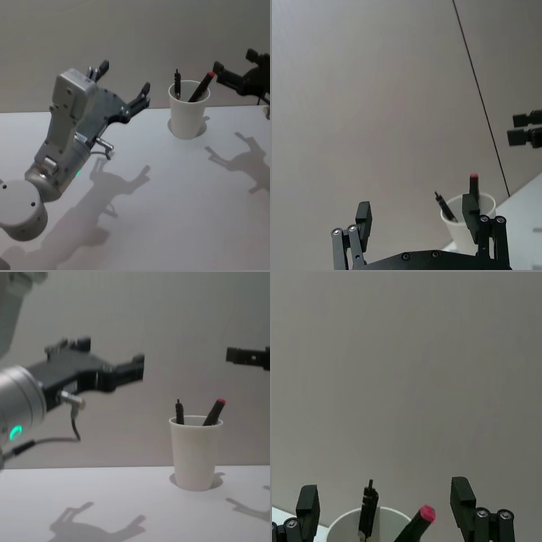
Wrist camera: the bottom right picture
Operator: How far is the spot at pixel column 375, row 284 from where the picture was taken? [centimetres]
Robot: 31.5
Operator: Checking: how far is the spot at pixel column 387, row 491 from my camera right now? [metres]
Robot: 0.396
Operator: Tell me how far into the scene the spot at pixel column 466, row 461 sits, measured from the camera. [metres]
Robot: 0.339
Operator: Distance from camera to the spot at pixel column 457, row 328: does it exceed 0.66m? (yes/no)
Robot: No
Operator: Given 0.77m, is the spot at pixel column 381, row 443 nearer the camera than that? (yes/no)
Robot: Yes
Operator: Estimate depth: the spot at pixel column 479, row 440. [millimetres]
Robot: 325
